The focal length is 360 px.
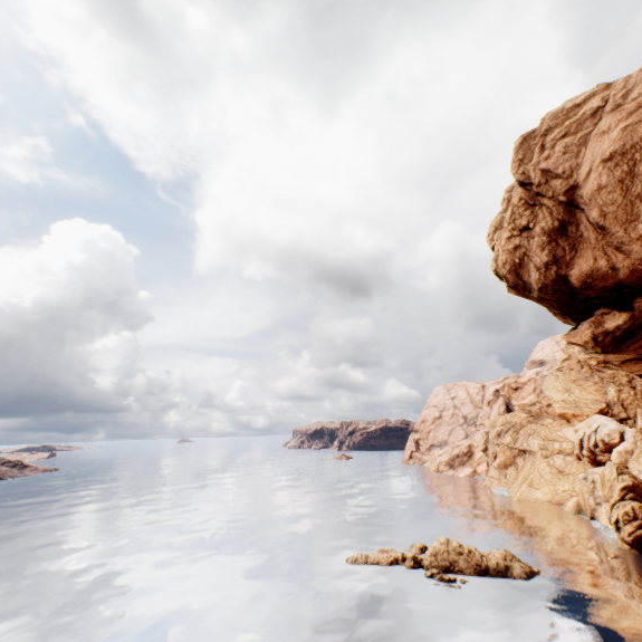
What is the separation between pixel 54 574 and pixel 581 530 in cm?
5924

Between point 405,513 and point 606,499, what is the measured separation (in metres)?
26.0

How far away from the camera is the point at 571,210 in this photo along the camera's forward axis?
20711 mm

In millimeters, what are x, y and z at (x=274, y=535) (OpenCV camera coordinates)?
(-5996, 27699, 45020)

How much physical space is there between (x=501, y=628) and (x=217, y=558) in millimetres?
27624

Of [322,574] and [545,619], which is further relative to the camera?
[322,574]

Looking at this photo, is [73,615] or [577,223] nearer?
[577,223]

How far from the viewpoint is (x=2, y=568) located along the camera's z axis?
3650 centimetres

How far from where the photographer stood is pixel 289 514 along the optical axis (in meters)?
55.4

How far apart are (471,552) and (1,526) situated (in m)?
66.1

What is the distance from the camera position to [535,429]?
72540 mm

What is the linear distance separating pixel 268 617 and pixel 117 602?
43.3 ft

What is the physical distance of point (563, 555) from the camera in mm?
35684

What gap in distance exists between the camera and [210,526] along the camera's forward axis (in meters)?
50.0

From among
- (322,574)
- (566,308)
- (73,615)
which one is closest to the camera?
(566,308)

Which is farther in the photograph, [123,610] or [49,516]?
[49,516]

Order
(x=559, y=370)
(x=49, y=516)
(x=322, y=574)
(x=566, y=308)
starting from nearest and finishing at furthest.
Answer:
(x=566, y=308)
(x=322, y=574)
(x=49, y=516)
(x=559, y=370)

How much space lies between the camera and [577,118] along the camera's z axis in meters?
20.9

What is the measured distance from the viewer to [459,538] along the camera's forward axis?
41690 mm

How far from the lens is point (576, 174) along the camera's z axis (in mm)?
19837

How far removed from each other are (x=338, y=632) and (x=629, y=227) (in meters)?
29.7

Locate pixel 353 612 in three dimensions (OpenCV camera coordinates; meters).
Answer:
(2.44, 21.88, 25.94)

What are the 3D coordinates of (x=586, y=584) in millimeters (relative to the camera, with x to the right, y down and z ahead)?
(22496, 22369, 29237)
